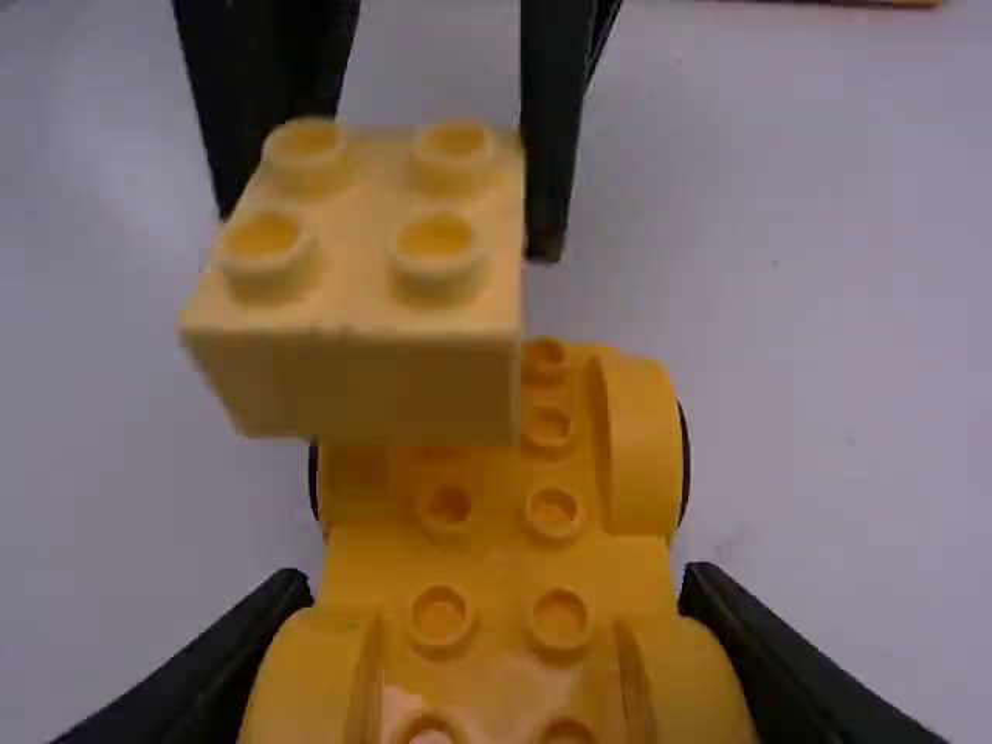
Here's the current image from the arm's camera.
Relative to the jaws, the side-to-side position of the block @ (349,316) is 1.4 cm left.
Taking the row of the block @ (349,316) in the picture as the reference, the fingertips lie below it.
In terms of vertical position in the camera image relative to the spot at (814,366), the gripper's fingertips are further down.
